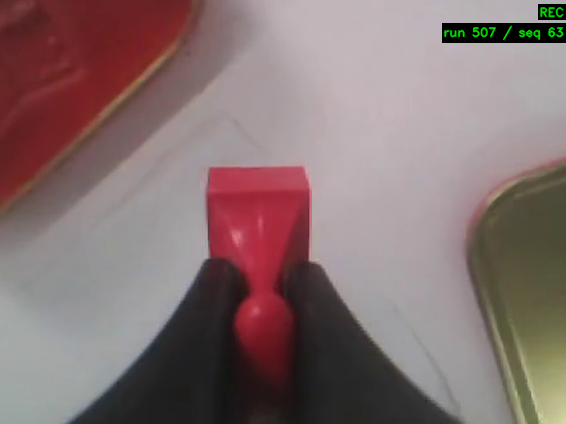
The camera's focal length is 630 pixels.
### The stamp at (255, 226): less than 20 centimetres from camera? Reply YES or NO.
YES.

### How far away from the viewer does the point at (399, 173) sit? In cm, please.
21.5

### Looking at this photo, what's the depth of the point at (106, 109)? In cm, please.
19.0

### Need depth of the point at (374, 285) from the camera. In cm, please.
22.7

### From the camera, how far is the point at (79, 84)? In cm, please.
19.3

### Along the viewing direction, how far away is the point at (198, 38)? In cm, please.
20.2

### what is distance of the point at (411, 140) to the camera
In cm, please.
21.2

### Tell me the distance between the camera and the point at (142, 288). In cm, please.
22.6

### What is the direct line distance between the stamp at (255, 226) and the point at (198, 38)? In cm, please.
10.7

